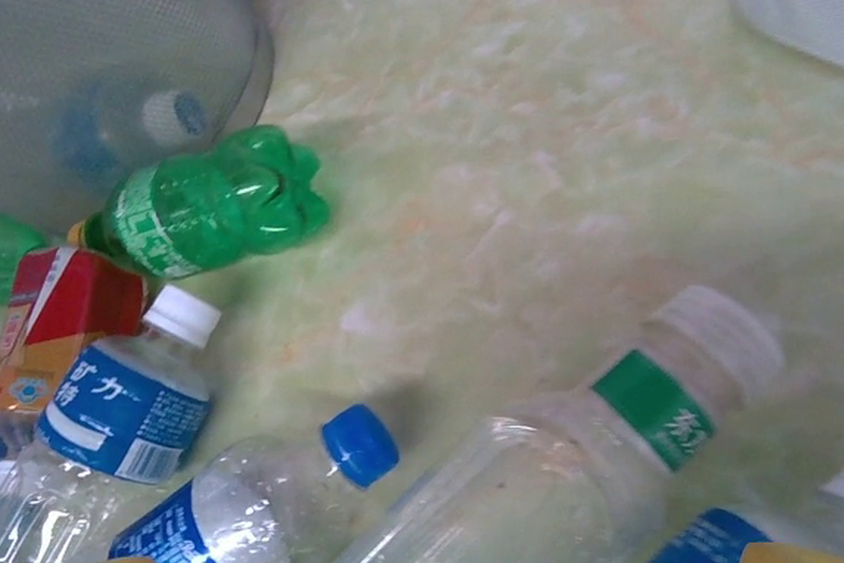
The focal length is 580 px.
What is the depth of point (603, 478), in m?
0.161
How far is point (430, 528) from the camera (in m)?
0.172
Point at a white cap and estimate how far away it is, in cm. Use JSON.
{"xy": [176, 313], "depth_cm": 27.1}
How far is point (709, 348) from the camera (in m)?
0.169
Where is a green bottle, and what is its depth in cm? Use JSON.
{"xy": [189, 214], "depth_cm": 27.6}
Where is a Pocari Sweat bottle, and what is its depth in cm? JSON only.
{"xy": [127, 411], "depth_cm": 25.0}
